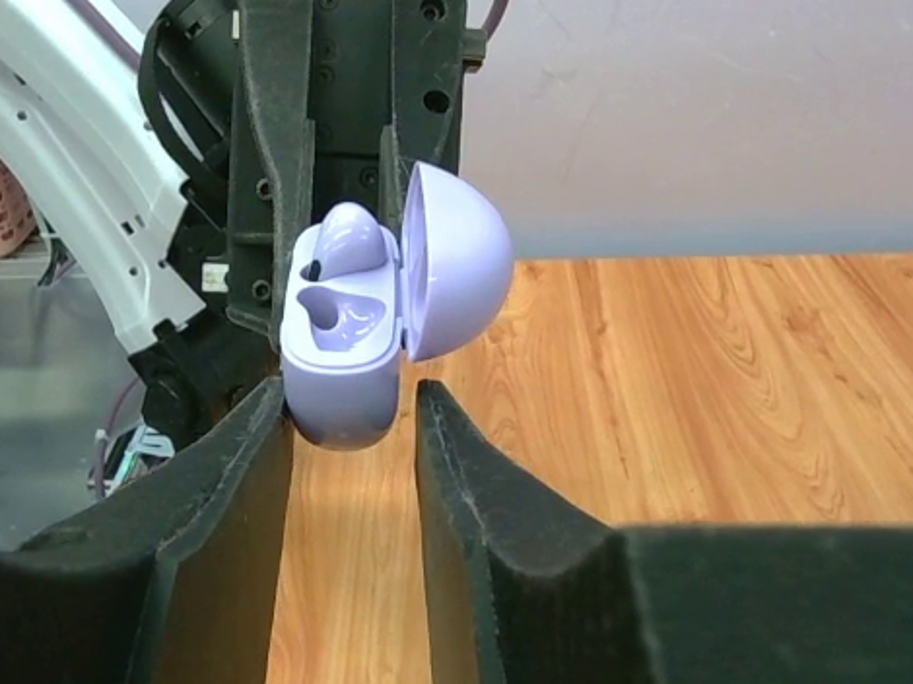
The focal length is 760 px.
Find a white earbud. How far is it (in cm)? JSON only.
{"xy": [350, 245], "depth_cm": 13.8}
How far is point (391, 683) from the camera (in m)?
0.435
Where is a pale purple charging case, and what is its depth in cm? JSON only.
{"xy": [428, 294], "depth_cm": 12.4}
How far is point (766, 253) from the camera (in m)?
0.774
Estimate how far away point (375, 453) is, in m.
0.577
